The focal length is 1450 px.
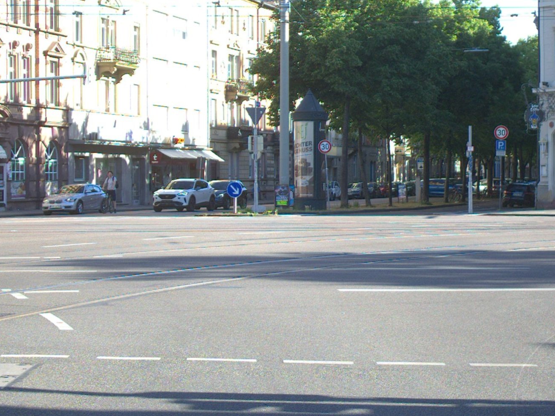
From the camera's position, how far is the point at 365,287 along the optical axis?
57.1 feet

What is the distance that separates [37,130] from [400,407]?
64162 millimetres

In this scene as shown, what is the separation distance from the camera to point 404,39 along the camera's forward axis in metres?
69.4

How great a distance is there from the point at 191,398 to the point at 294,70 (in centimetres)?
5278

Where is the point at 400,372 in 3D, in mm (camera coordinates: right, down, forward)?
(898, 1188, 10583)

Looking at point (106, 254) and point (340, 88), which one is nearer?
point (106, 254)

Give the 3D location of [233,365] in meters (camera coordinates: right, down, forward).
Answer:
(-0.32, 1.16, 10.78)

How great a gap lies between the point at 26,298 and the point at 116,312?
1.70 meters

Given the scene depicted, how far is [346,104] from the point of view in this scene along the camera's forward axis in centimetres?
7303

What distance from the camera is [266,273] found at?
19460 mm

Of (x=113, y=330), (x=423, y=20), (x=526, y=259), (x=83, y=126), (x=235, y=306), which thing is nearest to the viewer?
(x=113, y=330)

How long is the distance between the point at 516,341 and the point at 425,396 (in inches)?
130

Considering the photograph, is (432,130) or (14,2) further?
(432,130)

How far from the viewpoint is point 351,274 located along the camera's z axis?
19.5m

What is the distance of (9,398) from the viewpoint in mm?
9023

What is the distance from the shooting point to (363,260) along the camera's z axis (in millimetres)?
21924

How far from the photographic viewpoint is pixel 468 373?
10.6m

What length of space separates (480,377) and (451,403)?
3.61 ft

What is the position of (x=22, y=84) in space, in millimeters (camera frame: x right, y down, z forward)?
(-12476, -5979, 70876)

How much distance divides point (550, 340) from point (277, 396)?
3915 mm

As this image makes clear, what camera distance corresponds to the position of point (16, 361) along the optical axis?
1064cm

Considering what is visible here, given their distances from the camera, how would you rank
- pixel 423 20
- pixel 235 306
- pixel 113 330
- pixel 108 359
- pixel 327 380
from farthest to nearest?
pixel 423 20 > pixel 235 306 > pixel 113 330 > pixel 108 359 > pixel 327 380
